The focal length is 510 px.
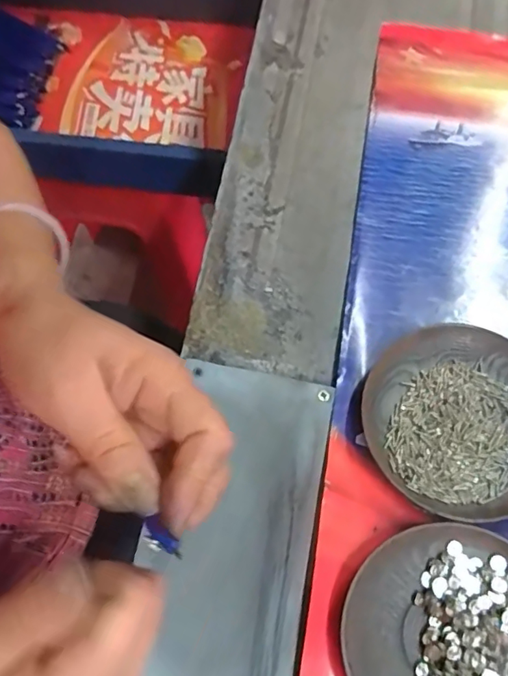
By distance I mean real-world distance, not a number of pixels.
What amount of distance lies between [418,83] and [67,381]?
0.38m

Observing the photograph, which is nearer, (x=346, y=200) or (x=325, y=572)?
(x=325, y=572)

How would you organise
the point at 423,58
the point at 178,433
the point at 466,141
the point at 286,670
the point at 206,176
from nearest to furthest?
the point at 178,433, the point at 286,670, the point at 466,141, the point at 423,58, the point at 206,176

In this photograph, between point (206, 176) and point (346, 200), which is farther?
point (206, 176)

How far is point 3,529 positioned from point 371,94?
1.333ft

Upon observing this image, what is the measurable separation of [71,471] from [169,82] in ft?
1.99

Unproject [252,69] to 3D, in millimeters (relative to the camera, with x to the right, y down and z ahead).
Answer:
(0, -207, 452)

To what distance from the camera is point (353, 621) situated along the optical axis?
9.41 inches

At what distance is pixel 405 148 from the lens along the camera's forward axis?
15.97 inches

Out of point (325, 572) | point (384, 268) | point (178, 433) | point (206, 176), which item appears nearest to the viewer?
point (178, 433)

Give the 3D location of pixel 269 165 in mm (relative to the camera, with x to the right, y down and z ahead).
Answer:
(12, -120, 399)

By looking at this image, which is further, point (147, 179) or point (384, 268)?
point (147, 179)

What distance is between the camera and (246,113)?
42.7 cm

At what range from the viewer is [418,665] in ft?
0.77

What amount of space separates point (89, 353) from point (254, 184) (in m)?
0.23

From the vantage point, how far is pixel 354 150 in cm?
40.8

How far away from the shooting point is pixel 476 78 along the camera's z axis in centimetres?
44.2

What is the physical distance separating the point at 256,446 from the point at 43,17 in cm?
71.4

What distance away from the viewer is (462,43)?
1.512ft

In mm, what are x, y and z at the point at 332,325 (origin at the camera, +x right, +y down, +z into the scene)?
(51, -4, 336)

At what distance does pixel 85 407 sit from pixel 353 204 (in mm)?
257

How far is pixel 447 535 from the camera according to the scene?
25.9cm

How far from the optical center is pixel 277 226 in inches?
14.81
